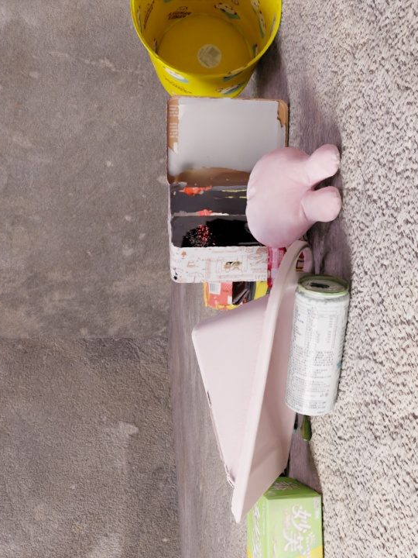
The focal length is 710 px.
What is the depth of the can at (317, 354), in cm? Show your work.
Edge pixels: (325, 275), (307, 416)
Real size ~ 15.3 cm
Apparent size = sqrt((325 - 307)**2 + (416 - 275)**2) = 142 px
Distance from the camera = focal length * real size / apparent size = 710 * 15.3 / 142 = 76.5 cm
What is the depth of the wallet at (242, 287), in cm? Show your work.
Edge pixels: (244, 222), (244, 302)
Real size ~ 12.7 cm
Apparent size = 302 - 222 = 80 px
Distance from the camera = focal length * real size / apparent size = 710 * 12.7 / 80 = 112.7 cm
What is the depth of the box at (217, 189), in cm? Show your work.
Edge pixels: (226, 97), (226, 281)
Real size ~ 26.3 cm
Apparent size = 281 - 97 = 184 px
Distance from the camera = focal length * real size / apparent size = 710 * 26.3 / 184 = 101.5 cm
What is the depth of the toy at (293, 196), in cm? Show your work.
Edge pixels: (286, 147), (286, 247)
Real size ~ 11.8 cm
Apparent size = 247 - 147 = 100 px
Distance from the camera = focal length * real size / apparent size = 710 * 11.8 / 100 = 83.8 cm
